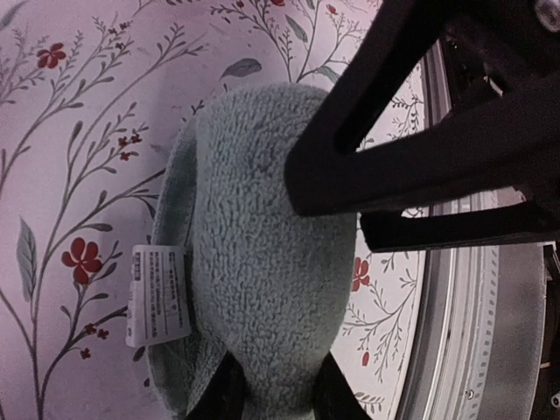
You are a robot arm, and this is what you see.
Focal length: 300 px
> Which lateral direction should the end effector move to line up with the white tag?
left
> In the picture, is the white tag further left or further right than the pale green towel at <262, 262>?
left
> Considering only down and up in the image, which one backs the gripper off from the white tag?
down
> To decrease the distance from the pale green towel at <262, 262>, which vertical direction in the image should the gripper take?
up
